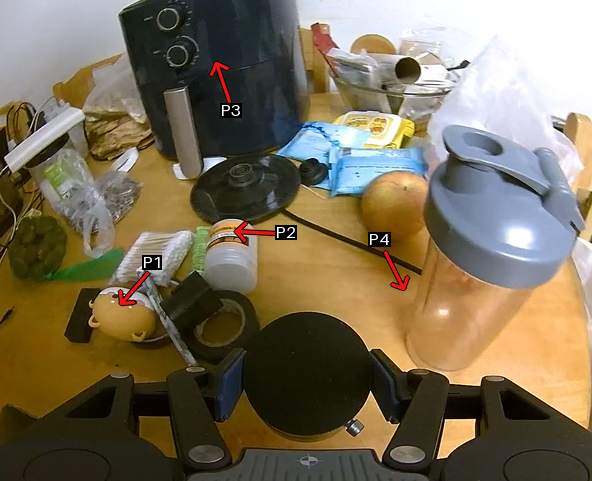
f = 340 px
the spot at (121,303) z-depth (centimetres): 28.0
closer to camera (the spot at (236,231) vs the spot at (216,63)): spot at (236,231)
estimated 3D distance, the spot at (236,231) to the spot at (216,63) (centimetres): 23.3
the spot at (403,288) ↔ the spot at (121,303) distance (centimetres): 26.6
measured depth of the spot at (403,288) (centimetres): 32.5
